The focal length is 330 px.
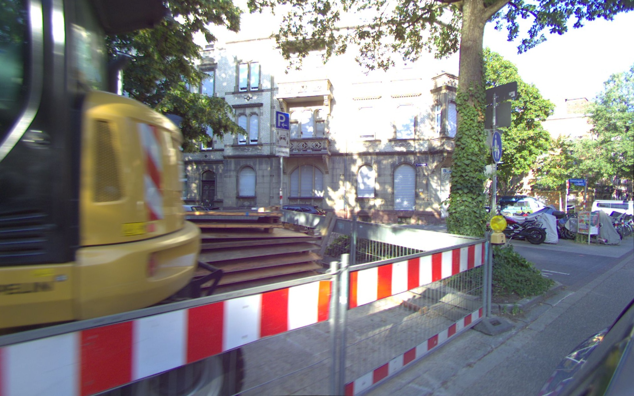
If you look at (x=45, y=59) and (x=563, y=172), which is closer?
(x=45, y=59)

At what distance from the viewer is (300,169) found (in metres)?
22.5

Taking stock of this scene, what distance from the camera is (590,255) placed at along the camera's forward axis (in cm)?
960

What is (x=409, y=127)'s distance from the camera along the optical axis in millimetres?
20955

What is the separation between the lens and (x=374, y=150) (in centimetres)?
2116

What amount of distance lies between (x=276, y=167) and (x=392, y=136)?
318 inches

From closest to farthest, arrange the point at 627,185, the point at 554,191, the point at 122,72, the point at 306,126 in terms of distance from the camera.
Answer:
1. the point at 122,72
2. the point at 306,126
3. the point at 554,191
4. the point at 627,185

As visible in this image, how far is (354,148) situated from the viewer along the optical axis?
21593 millimetres

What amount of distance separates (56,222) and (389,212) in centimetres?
2043

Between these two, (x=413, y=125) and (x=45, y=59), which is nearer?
(x=45, y=59)

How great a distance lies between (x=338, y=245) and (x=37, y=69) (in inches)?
260

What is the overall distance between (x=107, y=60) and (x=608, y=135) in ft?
147

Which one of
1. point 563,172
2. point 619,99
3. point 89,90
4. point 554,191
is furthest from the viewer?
point 554,191

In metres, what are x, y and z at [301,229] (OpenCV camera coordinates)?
(-0.20, 0.59, 5.69)

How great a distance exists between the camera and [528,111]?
1140 inches

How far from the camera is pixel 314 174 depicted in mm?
22236

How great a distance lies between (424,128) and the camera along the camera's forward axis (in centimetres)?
2048

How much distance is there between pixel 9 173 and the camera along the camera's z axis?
1.36 m

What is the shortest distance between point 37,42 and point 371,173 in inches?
817

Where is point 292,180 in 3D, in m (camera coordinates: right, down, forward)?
(-1.43, -0.91, 22.74)

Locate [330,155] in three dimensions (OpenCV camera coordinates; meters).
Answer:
(1.16, -2.48, 21.87)

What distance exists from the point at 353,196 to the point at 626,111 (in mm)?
29517

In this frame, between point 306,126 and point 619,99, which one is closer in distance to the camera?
point 306,126
